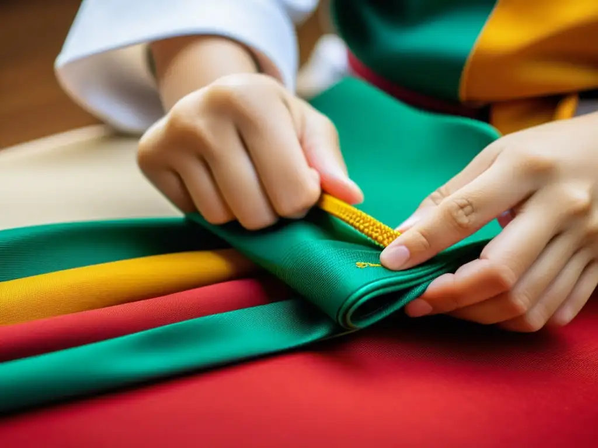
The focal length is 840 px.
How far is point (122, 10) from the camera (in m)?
0.513
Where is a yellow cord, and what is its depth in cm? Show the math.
Location: (358, 220)
Endpoints: (320, 198), (393, 240)
Span in the image = sqrt((393 - 320)^2 + (240 - 198)^2) = 84 px
True span ≈ 4.0 cm
Depth = focal length * true span / span in the image = 840 * 4.0 / 84 = 40.0 cm
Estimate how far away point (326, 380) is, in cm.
35.1
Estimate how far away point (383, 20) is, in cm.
55.4
